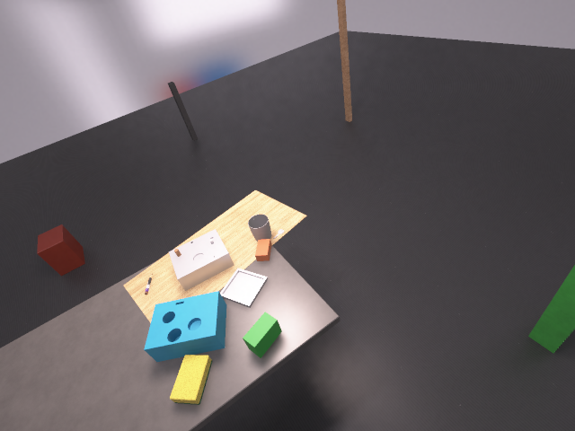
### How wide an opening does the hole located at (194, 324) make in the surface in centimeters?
About 3.8cm.

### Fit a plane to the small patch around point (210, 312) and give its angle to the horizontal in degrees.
About 0 degrees.

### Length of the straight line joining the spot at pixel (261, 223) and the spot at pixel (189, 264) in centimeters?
About 29.7cm.

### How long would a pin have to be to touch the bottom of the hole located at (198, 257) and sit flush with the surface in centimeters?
About 0.6cm.

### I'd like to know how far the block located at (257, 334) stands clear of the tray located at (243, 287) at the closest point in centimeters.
About 8.6cm.

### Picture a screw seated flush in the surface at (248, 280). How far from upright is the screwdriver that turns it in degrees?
About 1 degree.

